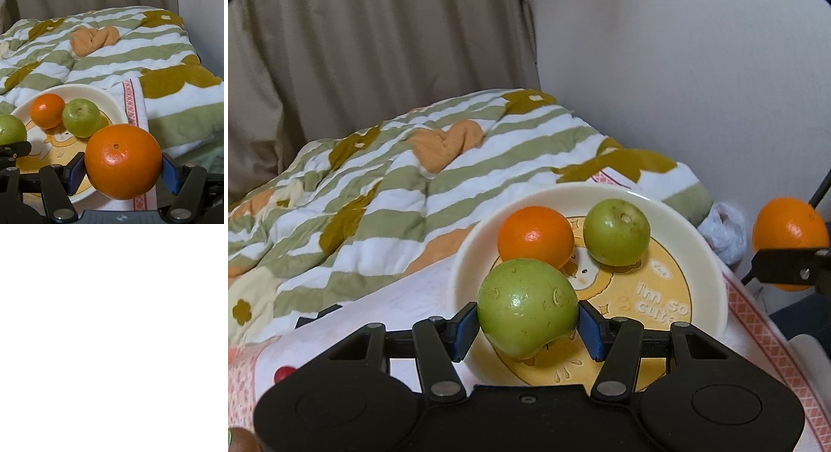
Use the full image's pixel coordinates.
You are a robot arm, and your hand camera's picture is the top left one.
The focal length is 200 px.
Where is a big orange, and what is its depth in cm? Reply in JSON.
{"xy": [123, 161], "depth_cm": 11.2}
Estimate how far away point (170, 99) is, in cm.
44.4
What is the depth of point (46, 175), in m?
0.09
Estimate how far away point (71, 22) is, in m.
1.00
